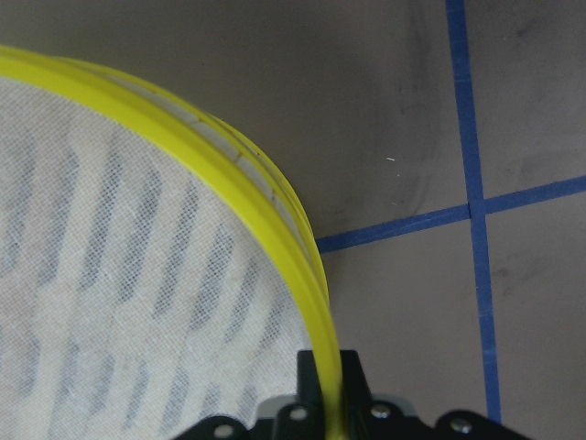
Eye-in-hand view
Estimate the distance from the camera to the spot at (275, 226).
Answer:
Around 11.5 cm.
So how far away from us is the spot at (44, 128) in this picture?
Answer:
Around 13.0 cm.
Distance between the spot at (189, 245) and the spot at (130, 27) please
Answer:
Around 13.6 cm.
does the spot at (189, 245) sit closer to the lens than the spot at (336, 77) does
(Y/N)
Answer:
Y.
